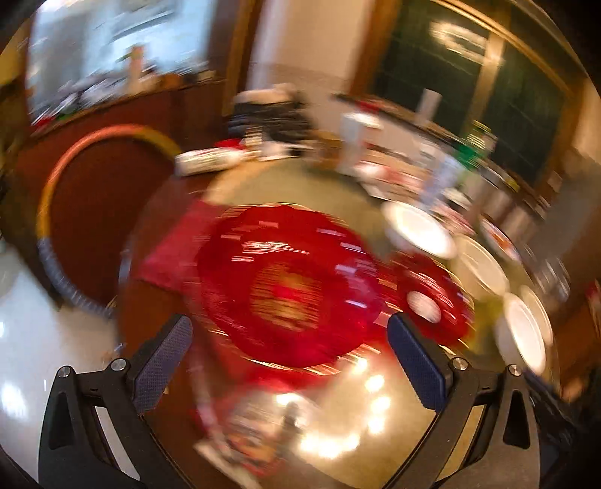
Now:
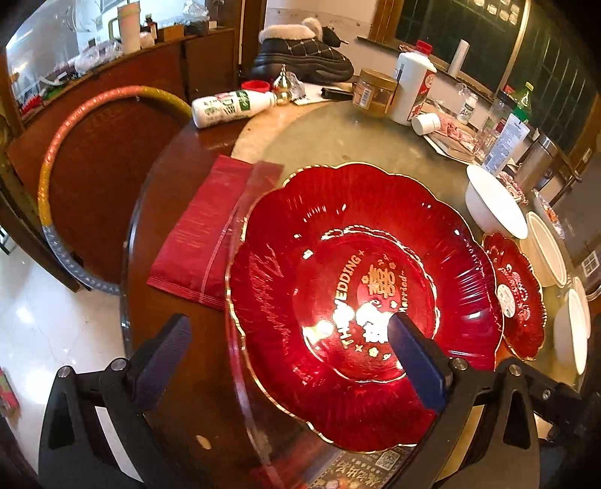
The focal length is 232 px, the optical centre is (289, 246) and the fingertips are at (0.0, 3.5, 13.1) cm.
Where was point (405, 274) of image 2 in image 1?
[316, 281]
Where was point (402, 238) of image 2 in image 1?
[315, 257]
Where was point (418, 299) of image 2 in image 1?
[324, 299]
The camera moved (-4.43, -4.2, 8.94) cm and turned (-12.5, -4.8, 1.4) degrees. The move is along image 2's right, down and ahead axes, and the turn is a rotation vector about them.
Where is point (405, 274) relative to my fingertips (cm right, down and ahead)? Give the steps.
Same point in image 1: (316, 281)
Lens distortion: too large to triangulate
Depth by eye ≈ 17.8 cm
Right of the camera ≈ 9.9 cm
Down from the camera ≈ 2.3 cm
Offset = (right, down, depth) - fingertips = (9.9, 2.3, 17.8) - (0.0, 3.5, 13.1) = (9.9, -1.2, 4.7) cm
Between the fingers? no
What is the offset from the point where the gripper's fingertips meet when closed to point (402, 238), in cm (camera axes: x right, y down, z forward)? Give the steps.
Same point in image 1: (315, 257)
Lens distortion: too large to triangulate
Depth by eye ≈ 18.7 cm
Right of the camera ≈ 10.0 cm
Down from the camera ≈ -0.8 cm
Offset = (right, down, depth) - fingertips = (10.0, -0.8, 18.7) - (0.0, 3.5, 13.1) = (10.0, -4.3, 5.6) cm
Between the fingers? no
